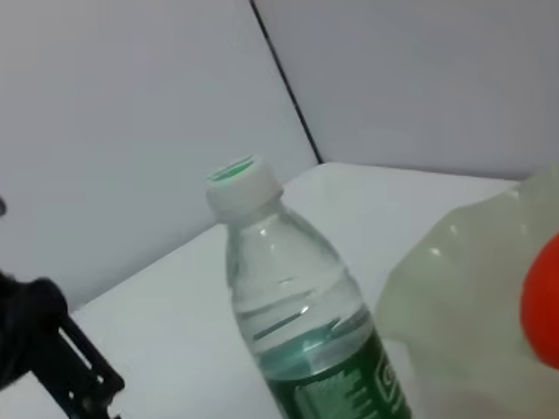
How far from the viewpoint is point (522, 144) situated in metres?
0.714

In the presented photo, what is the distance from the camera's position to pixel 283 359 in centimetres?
41.3

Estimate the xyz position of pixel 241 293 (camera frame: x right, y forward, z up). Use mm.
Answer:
(-18, 415, -39)

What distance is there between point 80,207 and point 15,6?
195 mm

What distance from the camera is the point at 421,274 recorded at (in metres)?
0.533

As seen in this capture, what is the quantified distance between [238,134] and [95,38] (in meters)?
0.175

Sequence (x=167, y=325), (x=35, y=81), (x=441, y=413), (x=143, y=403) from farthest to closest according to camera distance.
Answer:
1. (x=35, y=81)
2. (x=167, y=325)
3. (x=143, y=403)
4. (x=441, y=413)

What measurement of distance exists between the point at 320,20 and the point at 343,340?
0.502 meters

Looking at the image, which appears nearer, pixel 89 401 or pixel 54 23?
pixel 89 401

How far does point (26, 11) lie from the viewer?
0.844 m

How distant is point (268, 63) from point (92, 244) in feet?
0.855

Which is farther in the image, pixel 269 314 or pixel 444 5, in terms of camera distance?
pixel 444 5

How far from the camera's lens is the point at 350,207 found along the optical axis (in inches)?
32.40

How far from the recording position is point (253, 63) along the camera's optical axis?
949mm

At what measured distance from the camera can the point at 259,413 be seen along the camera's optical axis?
56.3 cm

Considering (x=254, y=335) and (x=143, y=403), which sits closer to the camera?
(x=254, y=335)

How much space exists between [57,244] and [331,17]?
0.338 meters

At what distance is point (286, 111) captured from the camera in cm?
97.2

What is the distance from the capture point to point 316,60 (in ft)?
2.952

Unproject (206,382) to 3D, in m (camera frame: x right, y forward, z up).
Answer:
(-0.051, 0.633, -0.122)

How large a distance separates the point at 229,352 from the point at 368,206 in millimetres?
216

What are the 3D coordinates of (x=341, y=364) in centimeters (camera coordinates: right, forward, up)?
(2.8, 41.2, -7.0)

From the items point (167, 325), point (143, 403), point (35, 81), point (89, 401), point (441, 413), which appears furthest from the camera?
point (35, 81)
